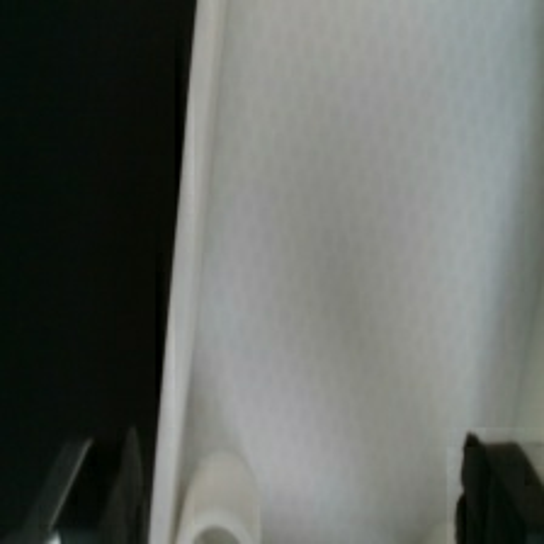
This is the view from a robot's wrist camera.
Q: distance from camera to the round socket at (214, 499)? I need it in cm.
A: 14.4 centimeters
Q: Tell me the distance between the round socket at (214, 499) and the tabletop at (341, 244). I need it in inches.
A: 3.0 inches
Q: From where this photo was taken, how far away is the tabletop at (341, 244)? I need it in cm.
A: 15.9 centimeters
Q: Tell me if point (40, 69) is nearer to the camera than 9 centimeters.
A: nope
